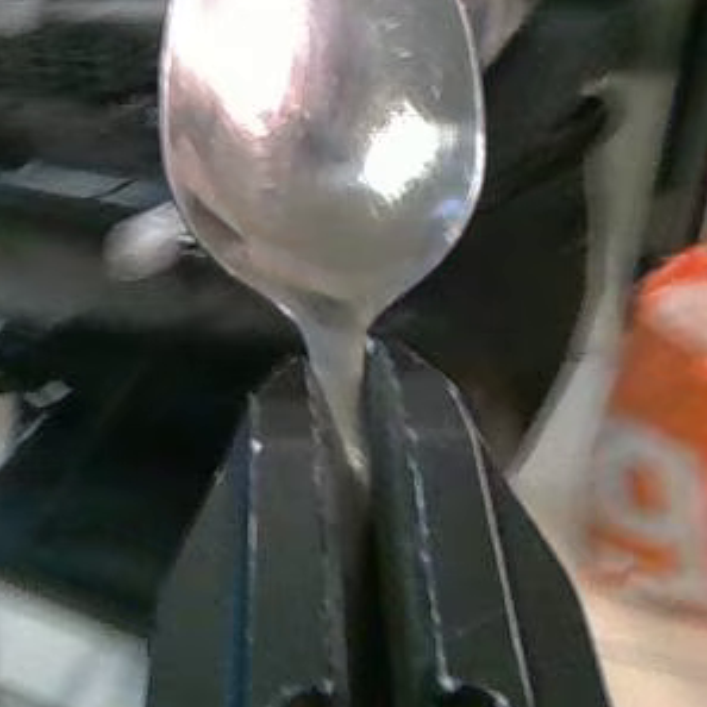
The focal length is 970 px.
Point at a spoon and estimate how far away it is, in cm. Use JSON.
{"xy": [324, 127], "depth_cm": 12.0}
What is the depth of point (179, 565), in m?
0.08
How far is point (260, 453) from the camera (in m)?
0.08
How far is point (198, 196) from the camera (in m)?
0.12
